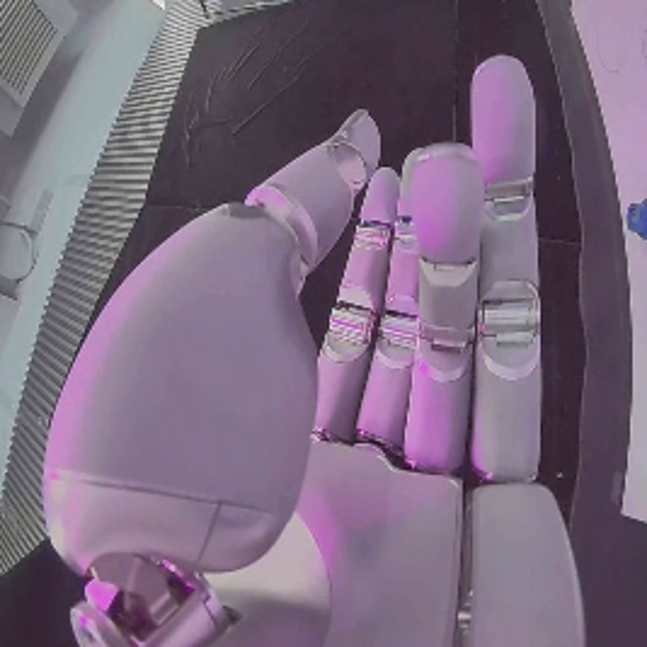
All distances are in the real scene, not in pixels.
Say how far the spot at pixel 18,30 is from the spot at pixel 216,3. Roughly 115.9 cm.
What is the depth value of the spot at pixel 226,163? Looks like 92.5 cm.
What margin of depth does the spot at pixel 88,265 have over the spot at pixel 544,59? That's about 23.4 cm.
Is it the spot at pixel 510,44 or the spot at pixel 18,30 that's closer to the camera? the spot at pixel 510,44
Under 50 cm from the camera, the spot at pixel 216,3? Nope
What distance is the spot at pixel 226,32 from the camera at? 107.7 cm, roughly.
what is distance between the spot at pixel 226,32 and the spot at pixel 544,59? Roughly 120.9 cm in a straight line.
